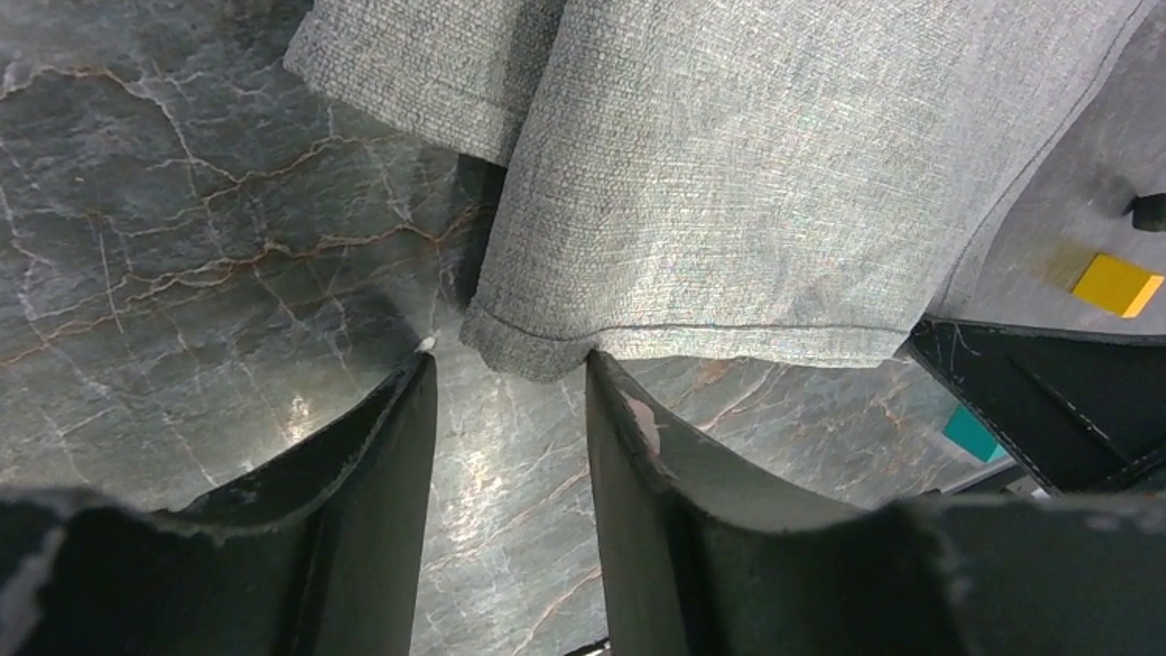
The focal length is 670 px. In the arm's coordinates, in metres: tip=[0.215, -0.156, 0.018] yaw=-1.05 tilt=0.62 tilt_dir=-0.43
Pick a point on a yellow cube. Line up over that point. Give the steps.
Yellow cube: at (1118, 285)
Spot straight below the gripper: (507, 368)
Offset right in the picture ≈ 0.370 m
Offset up in the picture ≈ -0.091 m, after correcting for the viewing angle (in raw pixels, the point is above the landing spot)
Picture right, in the arm's axes = (cos(yaw), sin(yaw)) = (cos(-1.05), sin(-1.05)) = (0.498, -0.867)
Picture up, in the arm's axes = (-sin(yaw), cos(yaw)) = (0.867, 0.498)
Move = offset right · picture right + offset up · picture up = 0.370 · (0.498, -0.867) + (-0.091) · (0.867, 0.498) = (0.105, -0.366) m
New position = tip + move = (0.215, -0.156) + (0.105, -0.366) = (0.320, -0.522) m
Length of the move = √(0.105² + (-0.366)²) = 0.381 m
Lined up to begin with (within 0.02 m)? 0.381 ≥ 0.02, so no
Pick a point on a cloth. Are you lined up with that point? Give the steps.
Cloth: at (774, 91)
Spot straight below the gripper: (507, 368)
Offset right in the picture ≈ 0.075 m
Offset up in the picture ≈ 0.050 m
Picture right, in the arm's axes = (cos(yaw), sin(yaw)) = (cos(-1.05), sin(-1.05)) = (0.498, -0.867)
Picture up, in the arm's axes = (-sin(yaw), cos(yaw)) = (0.867, 0.498)
Move = offset right · picture right + offset up · picture up = 0.075 · (0.498, -0.867) + 0.050 · (0.867, 0.498) = (0.081, -0.040) m
New position = tip + move = (0.215, -0.156) + (0.081, -0.040) = (0.296, -0.196) m
Length of the move = √(0.081² + (-0.040)²) = 0.090 m
Lined up (within 0.02 m)? 0.090 ≥ 0.02, so no
